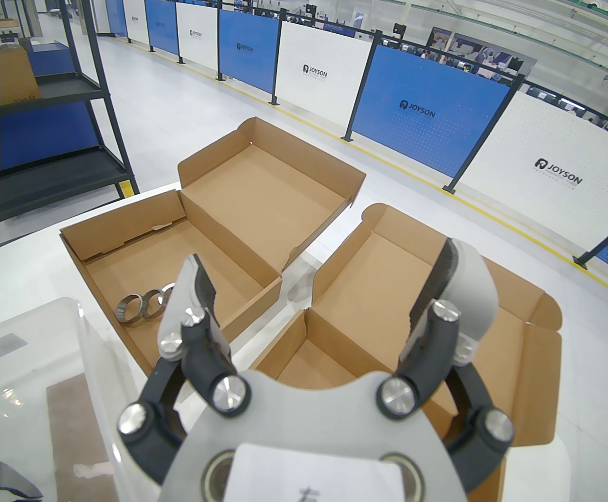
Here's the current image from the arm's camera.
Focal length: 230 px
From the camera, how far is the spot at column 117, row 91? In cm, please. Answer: 291.0 cm.
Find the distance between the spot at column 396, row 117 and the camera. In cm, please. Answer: About 256.8 cm from the camera.
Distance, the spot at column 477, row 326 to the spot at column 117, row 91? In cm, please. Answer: About 442.5 cm.
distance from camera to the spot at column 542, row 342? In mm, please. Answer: Roughly 312 mm from the viewpoint.
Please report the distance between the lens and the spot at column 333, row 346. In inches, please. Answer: Estimated at 14.1 in.
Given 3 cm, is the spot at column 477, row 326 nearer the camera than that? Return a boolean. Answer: False
